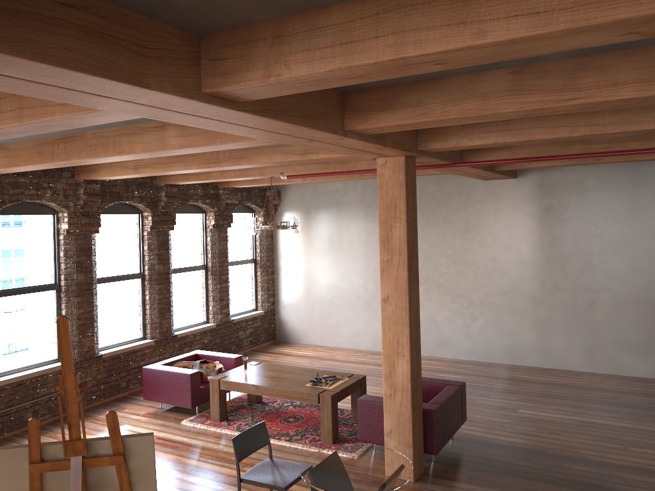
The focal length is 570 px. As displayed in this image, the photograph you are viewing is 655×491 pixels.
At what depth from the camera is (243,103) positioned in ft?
9.80

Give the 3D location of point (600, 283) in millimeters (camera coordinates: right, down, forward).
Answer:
(4223, 992, 8750)

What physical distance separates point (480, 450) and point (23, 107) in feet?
17.5

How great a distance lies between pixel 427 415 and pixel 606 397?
11.3 feet

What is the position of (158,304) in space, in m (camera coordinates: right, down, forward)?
(-2.67, 1.35, 8.96)

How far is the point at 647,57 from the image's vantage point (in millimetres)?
3066

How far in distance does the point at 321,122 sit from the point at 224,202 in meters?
6.70

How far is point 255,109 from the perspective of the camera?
308 centimetres

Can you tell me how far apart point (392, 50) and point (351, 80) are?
363 mm

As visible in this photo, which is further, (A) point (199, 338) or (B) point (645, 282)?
(A) point (199, 338)

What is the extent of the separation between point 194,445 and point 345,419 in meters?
1.84

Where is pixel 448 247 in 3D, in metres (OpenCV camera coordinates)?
(2.11, 0.49, 9.92)

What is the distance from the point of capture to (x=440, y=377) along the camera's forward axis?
878cm

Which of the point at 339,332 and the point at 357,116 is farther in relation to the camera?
the point at 339,332

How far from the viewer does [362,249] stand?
10.7 m

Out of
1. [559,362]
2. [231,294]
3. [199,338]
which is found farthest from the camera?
[231,294]

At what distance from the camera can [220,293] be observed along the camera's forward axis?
10.3 meters

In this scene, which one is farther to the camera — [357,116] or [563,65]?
[357,116]

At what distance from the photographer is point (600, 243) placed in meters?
8.74

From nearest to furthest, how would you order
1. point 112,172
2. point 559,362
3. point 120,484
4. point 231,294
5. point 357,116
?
point 120,484 → point 357,116 → point 112,172 → point 559,362 → point 231,294

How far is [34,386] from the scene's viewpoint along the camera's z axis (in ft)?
23.4

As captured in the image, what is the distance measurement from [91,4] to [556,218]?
8286mm

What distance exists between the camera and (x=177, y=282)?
9.57 metres
